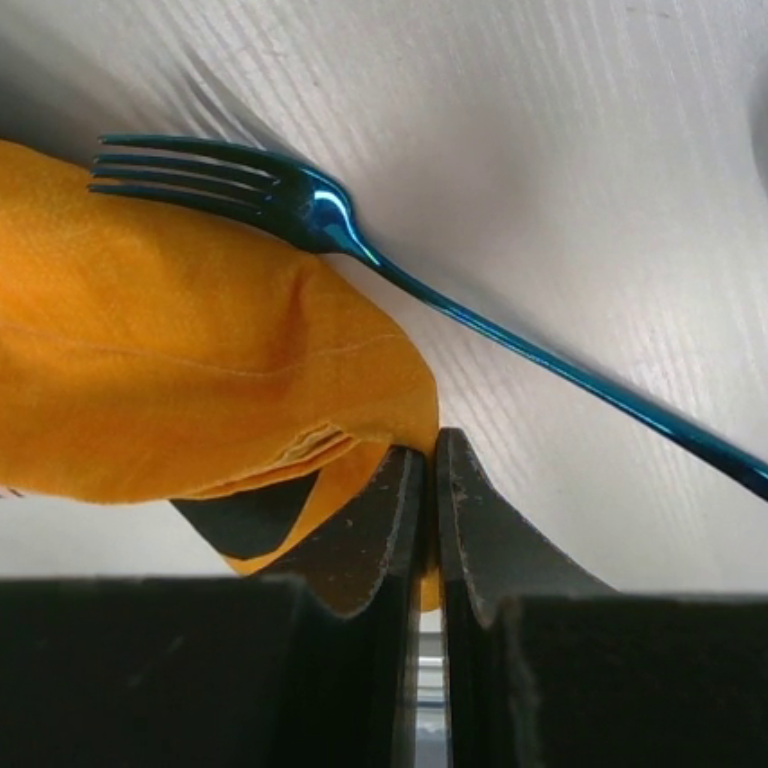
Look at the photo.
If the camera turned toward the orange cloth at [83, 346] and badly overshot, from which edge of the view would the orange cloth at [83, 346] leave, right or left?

Right

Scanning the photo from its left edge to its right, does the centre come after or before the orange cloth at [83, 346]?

After

